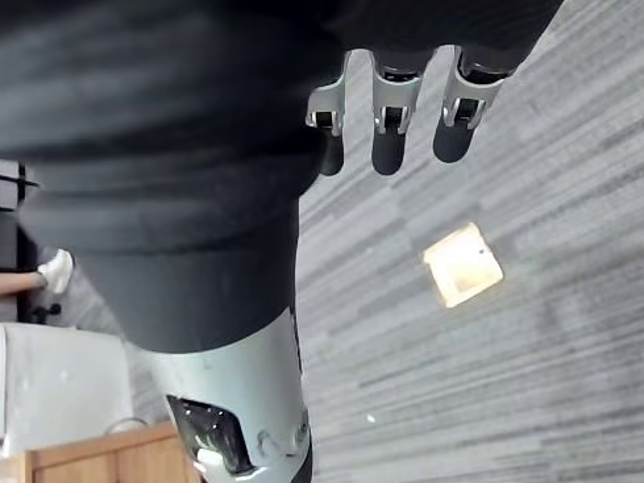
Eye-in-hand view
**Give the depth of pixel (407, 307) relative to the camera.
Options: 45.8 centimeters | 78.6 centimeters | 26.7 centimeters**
78.6 centimeters

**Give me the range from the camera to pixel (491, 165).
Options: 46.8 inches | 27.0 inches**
27.0 inches

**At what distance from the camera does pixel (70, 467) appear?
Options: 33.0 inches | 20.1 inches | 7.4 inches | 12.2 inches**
33.0 inches

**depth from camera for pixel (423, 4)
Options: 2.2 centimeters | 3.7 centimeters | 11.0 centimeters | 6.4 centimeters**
6.4 centimeters

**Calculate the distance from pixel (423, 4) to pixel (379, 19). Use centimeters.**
0.7 centimeters

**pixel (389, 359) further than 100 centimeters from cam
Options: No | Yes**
No

